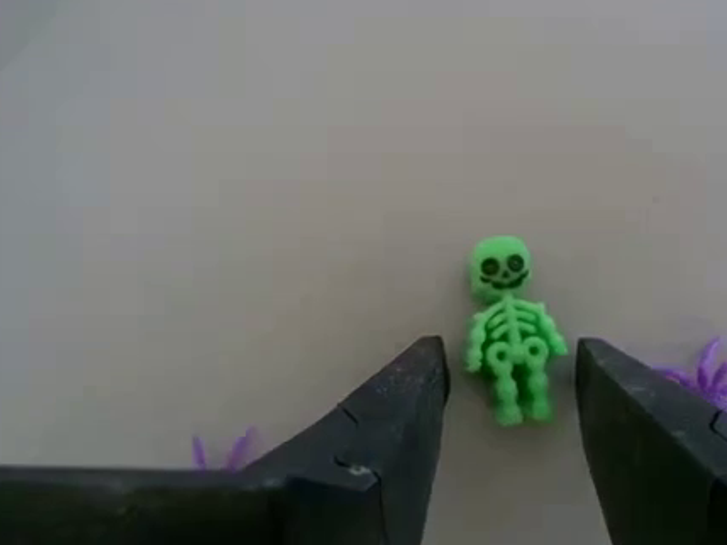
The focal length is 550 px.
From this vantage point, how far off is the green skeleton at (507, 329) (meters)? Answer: 0.099 m or so.
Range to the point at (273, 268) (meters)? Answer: I'd estimate 0.109 m.
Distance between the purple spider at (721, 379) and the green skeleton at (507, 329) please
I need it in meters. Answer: It's about 0.043 m.
